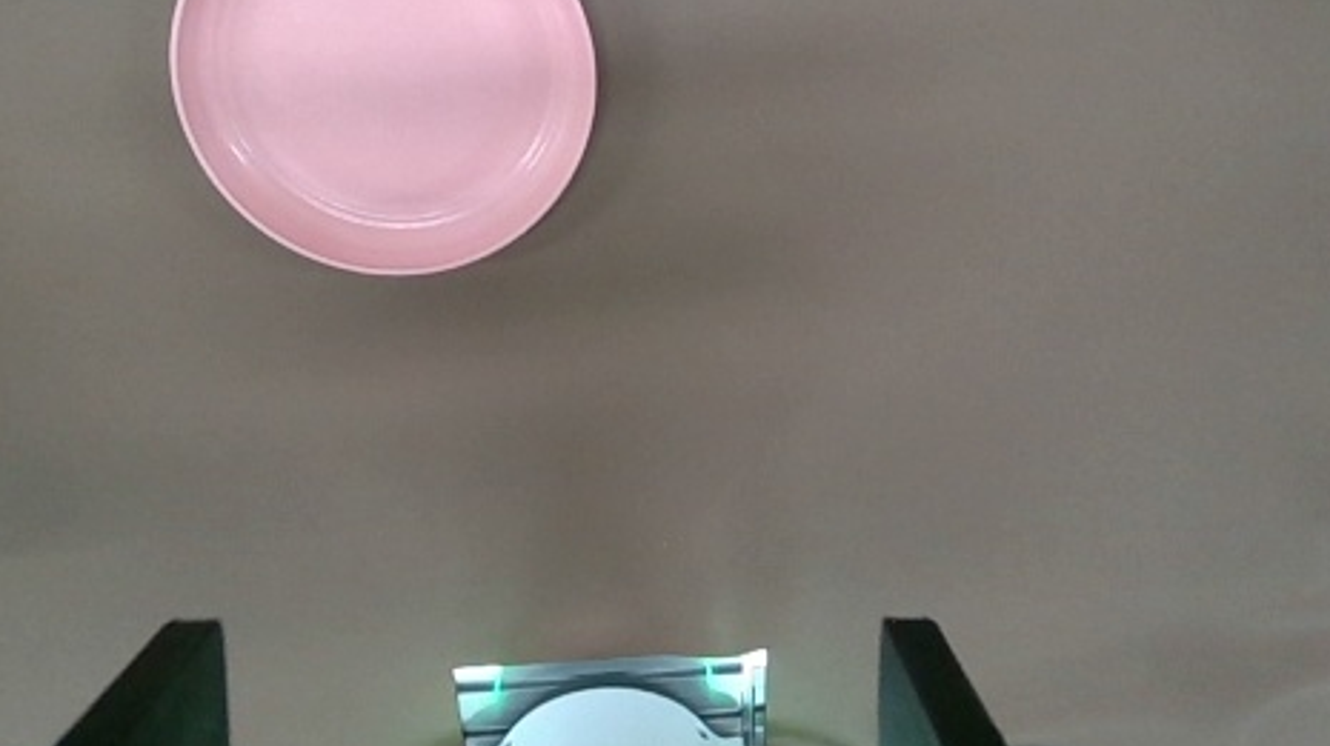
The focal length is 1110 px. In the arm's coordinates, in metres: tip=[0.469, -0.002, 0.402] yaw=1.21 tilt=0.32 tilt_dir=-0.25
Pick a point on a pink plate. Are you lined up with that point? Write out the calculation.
Pink plate: at (384, 90)
Spot straight below the gripper: (569, 29)
Offset right in the image ≈ -0.092 m
Offset up in the image ≈ -0.029 m
Image right, in the arm's axes = (cos(yaw), sin(yaw)) = (cos(1.21), sin(1.21)) = (0.353, 0.936)
Image up, in the arm's axes = (-sin(yaw), cos(yaw)) = (-0.936, 0.353)
Move = offset right × image right + offset up × image up = -0.092 × (0.353, 0.936) + (-0.029) × (-0.936, 0.353) = (-0.005, -0.096) m
Goal = tip + move = (0.469, -0.002) + (-0.005, -0.096) = (0.464, -0.098) m
Length of the move = √((-0.005)² + (-0.096)²) = 0.096 m
Lined up (within 0.02 m)? 0.096 ≥ 0.02, so no
